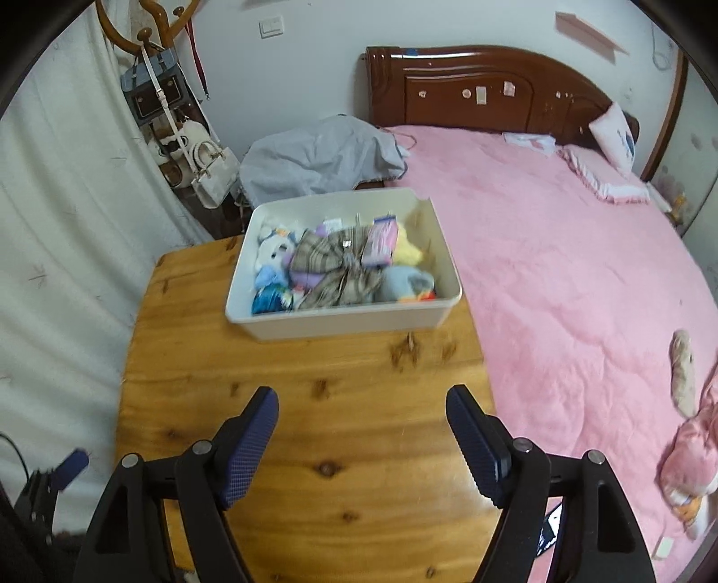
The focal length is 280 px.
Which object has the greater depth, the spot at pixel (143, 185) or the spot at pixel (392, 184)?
the spot at pixel (392, 184)
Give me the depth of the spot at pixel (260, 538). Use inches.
10.3 inches
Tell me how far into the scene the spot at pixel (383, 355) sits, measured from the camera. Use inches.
15.2 inches
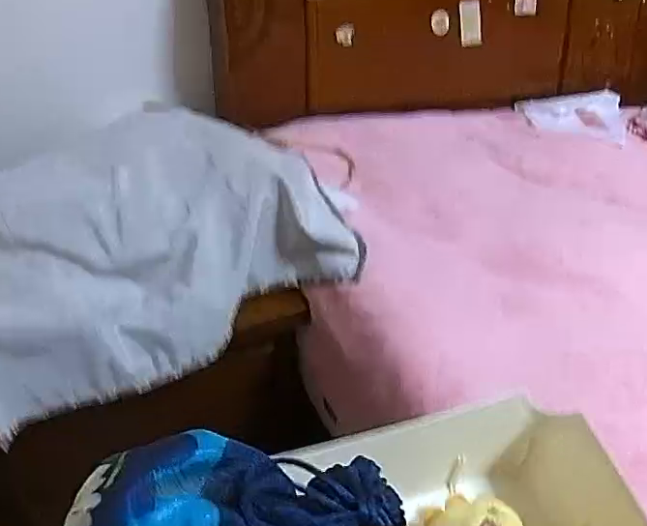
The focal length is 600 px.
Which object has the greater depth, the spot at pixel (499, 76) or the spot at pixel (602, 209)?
the spot at pixel (499, 76)
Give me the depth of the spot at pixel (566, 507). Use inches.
13.6 inches
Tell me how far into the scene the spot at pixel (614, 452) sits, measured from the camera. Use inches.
21.7 inches
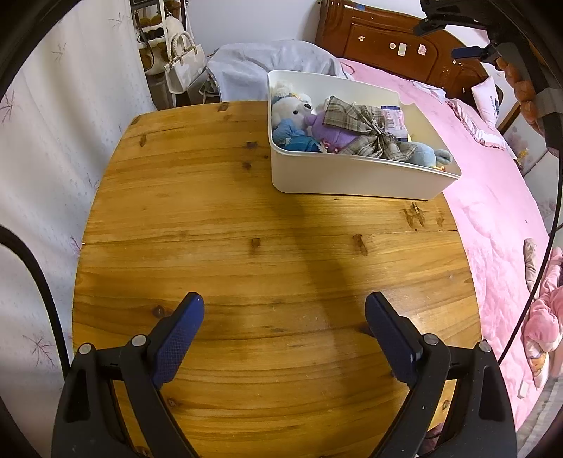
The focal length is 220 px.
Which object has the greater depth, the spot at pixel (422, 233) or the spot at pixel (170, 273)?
the spot at pixel (422, 233)
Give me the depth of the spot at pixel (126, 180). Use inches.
11.2 inches
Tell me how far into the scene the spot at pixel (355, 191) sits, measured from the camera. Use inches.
11.5 inches
